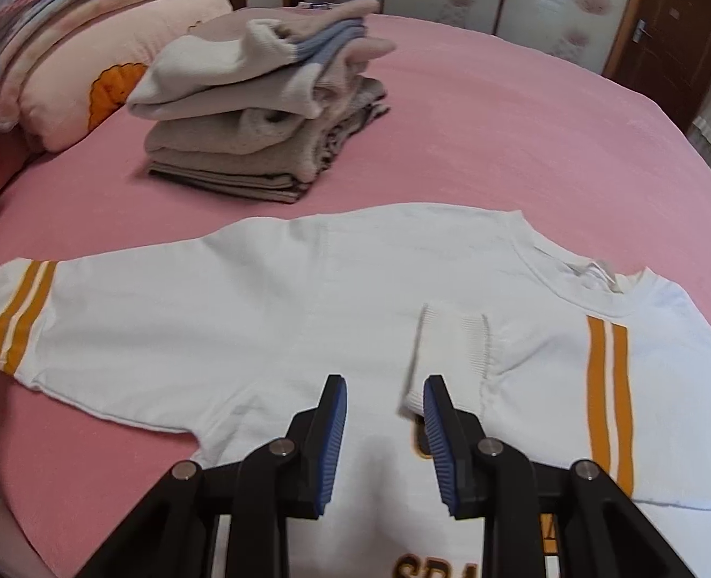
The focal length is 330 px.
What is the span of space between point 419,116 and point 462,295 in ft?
1.00

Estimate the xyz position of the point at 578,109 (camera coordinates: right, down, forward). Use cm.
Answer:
(47.6, -40.3, 51.4)

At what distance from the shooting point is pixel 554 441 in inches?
6.55

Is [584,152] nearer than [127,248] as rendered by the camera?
No

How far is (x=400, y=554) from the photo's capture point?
13.9 centimetres

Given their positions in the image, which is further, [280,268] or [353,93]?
[353,93]

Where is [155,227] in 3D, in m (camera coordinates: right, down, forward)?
(-0.204, -0.063, 0.285)

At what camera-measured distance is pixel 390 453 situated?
17.4 cm

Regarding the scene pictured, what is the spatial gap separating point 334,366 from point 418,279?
0.293 feet

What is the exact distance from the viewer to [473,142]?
37.3 centimetres

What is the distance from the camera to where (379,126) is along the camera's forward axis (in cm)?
39.1

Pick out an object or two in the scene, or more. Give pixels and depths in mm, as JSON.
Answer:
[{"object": "white sweatshirt", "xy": [287, 316], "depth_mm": 223}]

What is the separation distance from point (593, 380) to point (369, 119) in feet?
1.26

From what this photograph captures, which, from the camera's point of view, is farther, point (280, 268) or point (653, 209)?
point (653, 209)

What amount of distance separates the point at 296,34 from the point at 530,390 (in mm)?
329

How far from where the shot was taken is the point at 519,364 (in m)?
0.20

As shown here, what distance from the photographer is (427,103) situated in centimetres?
44.1

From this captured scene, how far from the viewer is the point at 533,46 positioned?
51.80 inches
